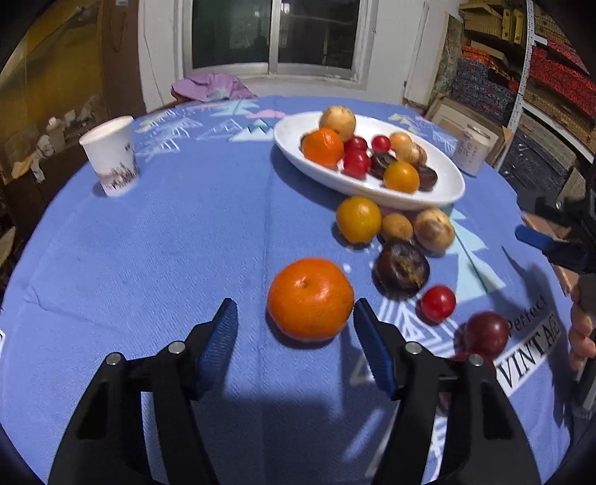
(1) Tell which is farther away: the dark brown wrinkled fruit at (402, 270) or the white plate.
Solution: My answer is the white plate.
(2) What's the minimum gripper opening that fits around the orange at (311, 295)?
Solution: 40 mm, roughly.
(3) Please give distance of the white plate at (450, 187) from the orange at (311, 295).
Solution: I'd say 257 mm.
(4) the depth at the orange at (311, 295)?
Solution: I'd estimate 97 mm.
